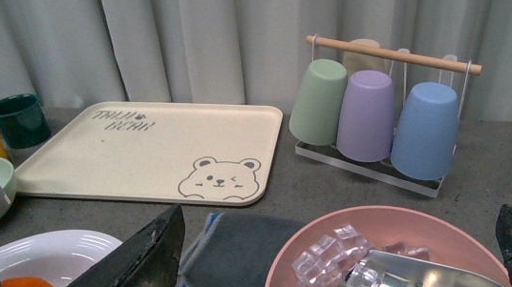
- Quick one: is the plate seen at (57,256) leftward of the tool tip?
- yes
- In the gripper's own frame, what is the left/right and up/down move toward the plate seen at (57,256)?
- 27.7 cm left and 26.1 cm down
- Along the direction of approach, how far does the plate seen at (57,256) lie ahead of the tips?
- ~21.1 cm
